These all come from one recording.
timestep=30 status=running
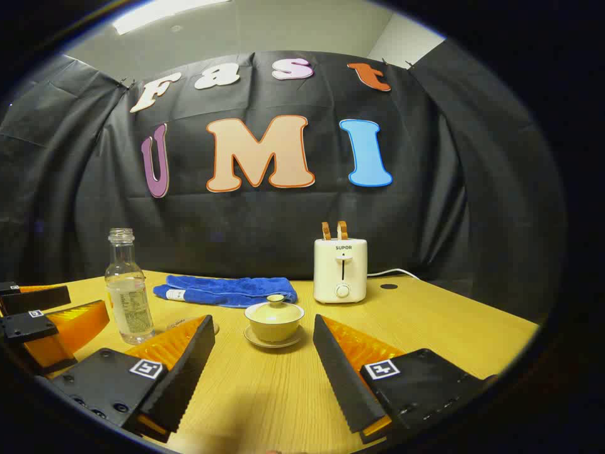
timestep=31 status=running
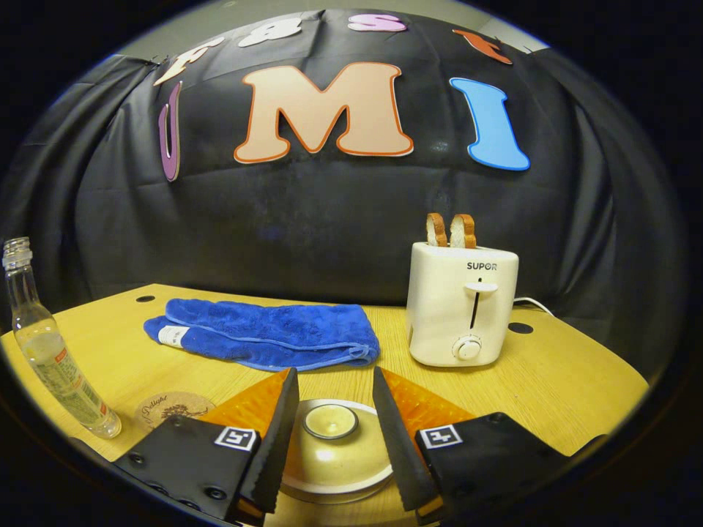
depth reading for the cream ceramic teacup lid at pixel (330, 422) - 9.3cm
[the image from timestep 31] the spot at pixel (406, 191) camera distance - 44.2cm
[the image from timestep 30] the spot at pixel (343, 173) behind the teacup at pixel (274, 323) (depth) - 43.9cm
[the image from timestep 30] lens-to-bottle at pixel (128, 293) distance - 17.4cm
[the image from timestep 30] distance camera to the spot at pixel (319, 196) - 67.9cm
